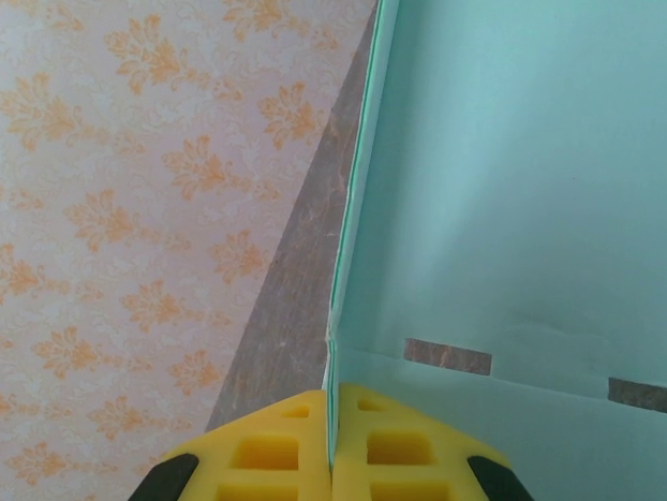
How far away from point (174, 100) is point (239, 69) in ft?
0.20

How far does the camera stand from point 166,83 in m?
0.34

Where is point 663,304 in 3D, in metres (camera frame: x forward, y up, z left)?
(0.100, -0.013, -0.078)

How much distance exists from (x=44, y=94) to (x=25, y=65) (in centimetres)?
2.2

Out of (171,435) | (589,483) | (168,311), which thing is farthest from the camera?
(171,435)

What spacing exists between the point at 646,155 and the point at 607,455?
74 mm

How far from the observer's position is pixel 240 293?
0.43m

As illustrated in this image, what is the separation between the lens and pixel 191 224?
1.278ft

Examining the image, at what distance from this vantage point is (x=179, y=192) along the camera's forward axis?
37.5 cm

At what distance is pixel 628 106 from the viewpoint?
0.11 m

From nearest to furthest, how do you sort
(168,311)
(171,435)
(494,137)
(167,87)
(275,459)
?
1. (275,459)
2. (494,137)
3. (167,87)
4. (168,311)
5. (171,435)

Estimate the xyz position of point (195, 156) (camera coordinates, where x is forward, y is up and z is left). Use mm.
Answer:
(367, 83, 121)

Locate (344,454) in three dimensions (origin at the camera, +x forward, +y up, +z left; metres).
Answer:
(0.064, -0.031, -0.002)

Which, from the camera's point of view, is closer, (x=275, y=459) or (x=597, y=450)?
(x=275, y=459)

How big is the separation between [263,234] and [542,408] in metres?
0.34

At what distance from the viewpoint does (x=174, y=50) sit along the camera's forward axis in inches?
13.08

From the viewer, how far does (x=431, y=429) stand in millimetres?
71

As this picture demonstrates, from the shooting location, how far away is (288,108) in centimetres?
37.6

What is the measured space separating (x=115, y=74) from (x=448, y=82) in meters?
0.30

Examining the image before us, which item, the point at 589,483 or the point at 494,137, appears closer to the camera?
the point at 589,483

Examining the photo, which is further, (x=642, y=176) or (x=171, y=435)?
(x=171, y=435)

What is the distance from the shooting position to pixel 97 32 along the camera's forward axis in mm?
312

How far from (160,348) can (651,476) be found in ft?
1.38
